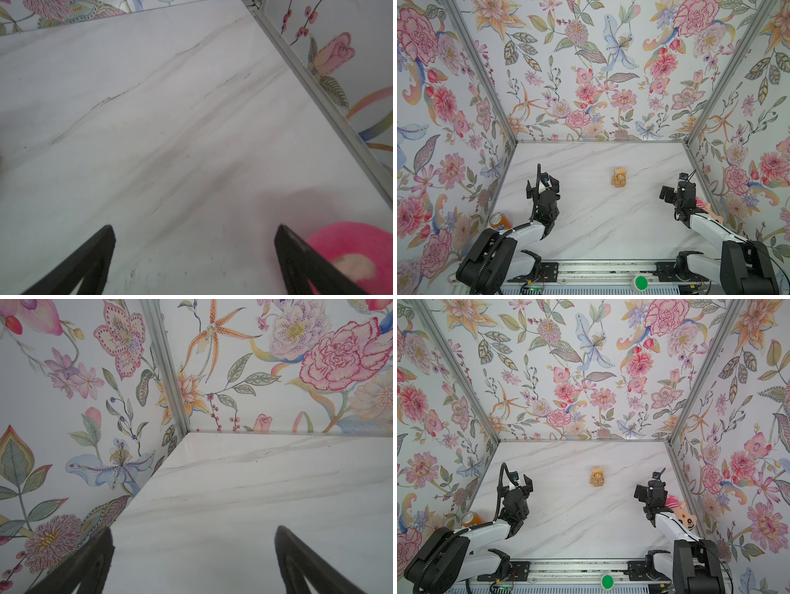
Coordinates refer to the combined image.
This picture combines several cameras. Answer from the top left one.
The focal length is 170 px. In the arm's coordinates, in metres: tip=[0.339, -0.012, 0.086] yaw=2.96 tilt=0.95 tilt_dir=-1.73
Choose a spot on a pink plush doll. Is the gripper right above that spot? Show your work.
Pink plush doll: at (361, 252)
Going straight down, the gripper lands at: (194, 233)
Error right in the picture: about 0.101 m
Error up in the picture: about -0.010 m
Picture right, in the arm's axes = (cos(yaw), sin(yaw)) = (cos(2.96), sin(2.96)) = (-0.984, 0.181)
Picture up, in the arm's axes = (-sin(yaw), cos(yaw)) = (-0.181, -0.984)
Move = error right * picture right + error up * picture up = 0.101 * (-0.984, 0.181) + (-0.010) * (-0.181, -0.984) = (-0.098, 0.028) m
New position = tip + move = (0.339, -0.012) + (-0.098, 0.028) = (0.241, 0.016) m
Distance to move = sqrt((-0.098)^2 + 0.028^2) = 0.102 m
Lined up (within 0.02 m)? 0.102 >= 0.02, so no
